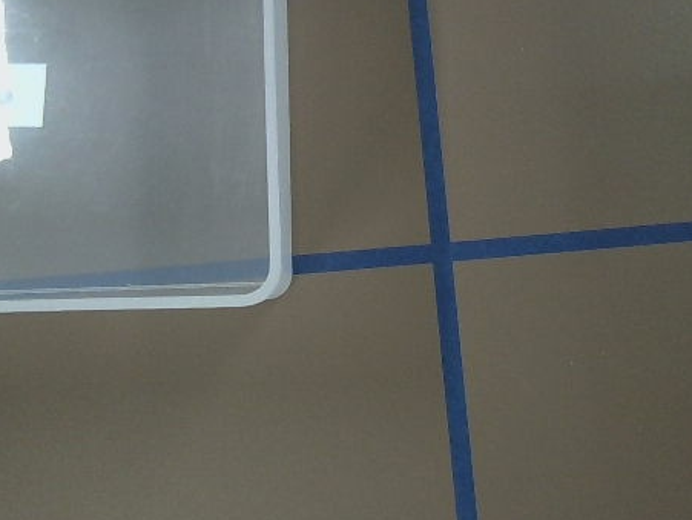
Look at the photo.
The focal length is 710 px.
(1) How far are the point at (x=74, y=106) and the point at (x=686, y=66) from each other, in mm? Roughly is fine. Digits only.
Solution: 323
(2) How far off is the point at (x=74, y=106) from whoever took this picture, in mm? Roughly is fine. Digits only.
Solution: 384
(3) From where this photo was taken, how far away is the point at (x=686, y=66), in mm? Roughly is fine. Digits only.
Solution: 368
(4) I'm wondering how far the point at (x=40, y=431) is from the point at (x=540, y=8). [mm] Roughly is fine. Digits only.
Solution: 339
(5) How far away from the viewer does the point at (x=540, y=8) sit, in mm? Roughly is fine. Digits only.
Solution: 376
